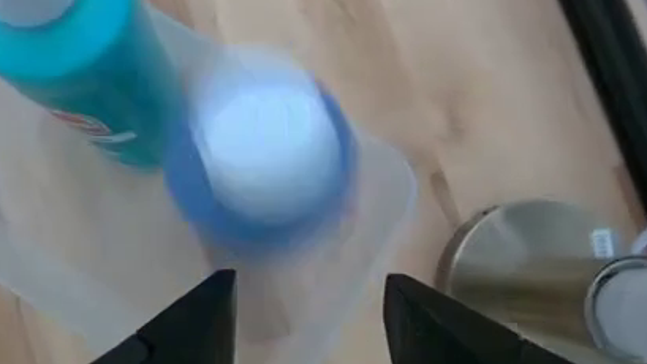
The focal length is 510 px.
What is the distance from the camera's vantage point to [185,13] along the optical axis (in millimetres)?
277

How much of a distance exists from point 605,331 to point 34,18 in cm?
21.0

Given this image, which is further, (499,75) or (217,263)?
(499,75)

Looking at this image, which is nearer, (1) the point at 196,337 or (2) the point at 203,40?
(1) the point at 196,337

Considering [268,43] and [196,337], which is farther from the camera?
[268,43]

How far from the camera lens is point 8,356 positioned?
0.775 ft

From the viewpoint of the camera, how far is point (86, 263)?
248 mm

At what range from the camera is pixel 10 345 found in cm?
23.7

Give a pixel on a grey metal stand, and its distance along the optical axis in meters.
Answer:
[518,260], 0.256 meters

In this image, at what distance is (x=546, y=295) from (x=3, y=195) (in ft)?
0.863

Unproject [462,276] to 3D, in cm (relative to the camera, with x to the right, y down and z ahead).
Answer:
(6.6, 4.6, 25.4)

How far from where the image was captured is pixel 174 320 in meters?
0.077

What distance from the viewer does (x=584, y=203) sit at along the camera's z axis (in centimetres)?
28.5

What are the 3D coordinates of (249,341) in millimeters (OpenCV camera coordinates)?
(-38, 80, 252)

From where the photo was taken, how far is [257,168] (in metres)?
0.115

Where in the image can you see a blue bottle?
(263, 155)

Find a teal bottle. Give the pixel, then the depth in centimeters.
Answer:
(67, 27), 12.5 centimeters

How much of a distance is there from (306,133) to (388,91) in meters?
0.177

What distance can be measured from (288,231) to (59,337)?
0.570 feet

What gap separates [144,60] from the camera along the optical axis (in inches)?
6.25
